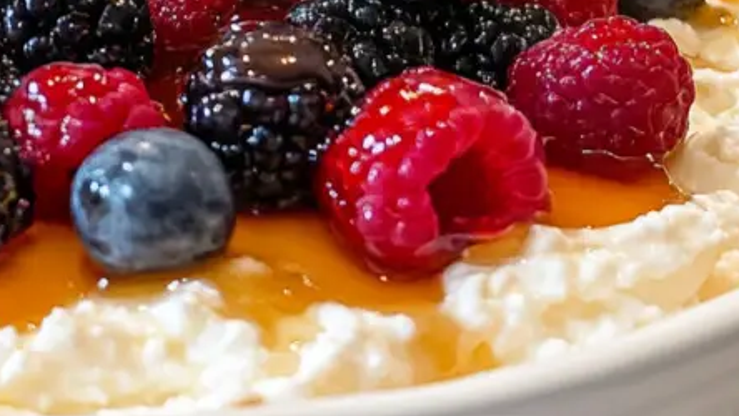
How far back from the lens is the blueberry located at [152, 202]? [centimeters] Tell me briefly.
That's 27.2 centimetres.
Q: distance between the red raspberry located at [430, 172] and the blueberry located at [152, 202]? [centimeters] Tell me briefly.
Looks like 2.9 centimetres.
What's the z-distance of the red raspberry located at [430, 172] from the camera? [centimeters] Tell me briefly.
It's roughly 27.4 centimetres from the lens.
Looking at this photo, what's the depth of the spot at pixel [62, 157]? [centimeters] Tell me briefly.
About 28.4 centimetres.
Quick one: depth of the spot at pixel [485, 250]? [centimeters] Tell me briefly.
28.1 centimetres or so.
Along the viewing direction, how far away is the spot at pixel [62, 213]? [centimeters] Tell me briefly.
Around 28.7 centimetres.
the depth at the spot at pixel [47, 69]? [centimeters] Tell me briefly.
Close to 29.1 centimetres.
